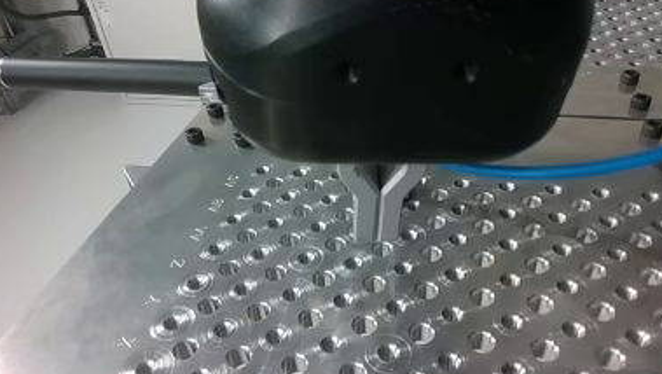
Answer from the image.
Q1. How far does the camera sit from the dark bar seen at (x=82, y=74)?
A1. 47.9 cm

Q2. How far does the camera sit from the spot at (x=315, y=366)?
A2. 17.7 cm

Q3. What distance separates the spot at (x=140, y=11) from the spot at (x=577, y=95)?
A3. 163.0 cm

